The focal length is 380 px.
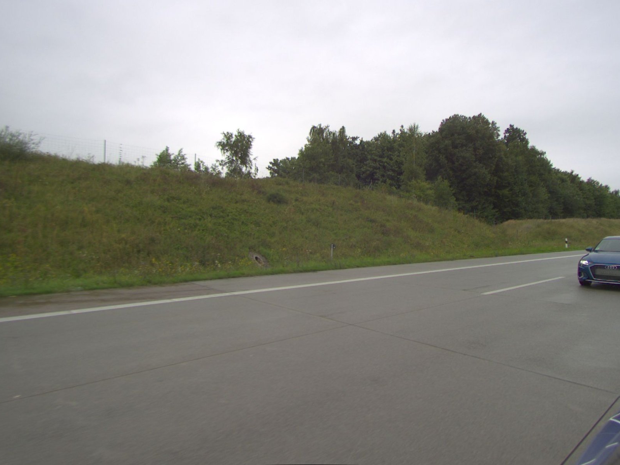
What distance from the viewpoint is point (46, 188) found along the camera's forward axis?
17.1m

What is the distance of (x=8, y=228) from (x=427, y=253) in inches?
743

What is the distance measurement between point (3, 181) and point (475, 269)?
63.5ft

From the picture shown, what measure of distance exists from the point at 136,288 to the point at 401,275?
8067 millimetres

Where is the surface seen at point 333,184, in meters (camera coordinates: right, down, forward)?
(2.10, -4.08, 33.81)

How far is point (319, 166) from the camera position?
35254 mm

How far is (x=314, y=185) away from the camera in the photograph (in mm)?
31964

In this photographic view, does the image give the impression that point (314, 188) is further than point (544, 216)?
No

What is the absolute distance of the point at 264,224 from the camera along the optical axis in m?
20.9

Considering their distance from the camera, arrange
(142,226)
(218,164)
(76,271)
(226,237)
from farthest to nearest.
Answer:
(218,164) > (226,237) > (142,226) > (76,271)

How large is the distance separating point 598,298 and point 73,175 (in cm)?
2108

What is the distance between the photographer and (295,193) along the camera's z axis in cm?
2803

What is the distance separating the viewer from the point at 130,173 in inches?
848

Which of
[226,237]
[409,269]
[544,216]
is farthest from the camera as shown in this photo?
[544,216]

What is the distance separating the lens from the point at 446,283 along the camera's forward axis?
10909mm

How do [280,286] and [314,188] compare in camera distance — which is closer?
[280,286]

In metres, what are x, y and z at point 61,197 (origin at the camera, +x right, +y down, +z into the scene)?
(-10.76, -1.46, 16.71)

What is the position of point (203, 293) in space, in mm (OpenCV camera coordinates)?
(-2508, 1378, 9109)

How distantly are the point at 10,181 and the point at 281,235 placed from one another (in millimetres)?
12097

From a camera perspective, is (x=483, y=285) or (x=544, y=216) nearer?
(x=483, y=285)

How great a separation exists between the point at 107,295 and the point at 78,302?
90 centimetres

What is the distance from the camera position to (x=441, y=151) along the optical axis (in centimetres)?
6331

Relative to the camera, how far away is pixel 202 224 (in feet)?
60.3
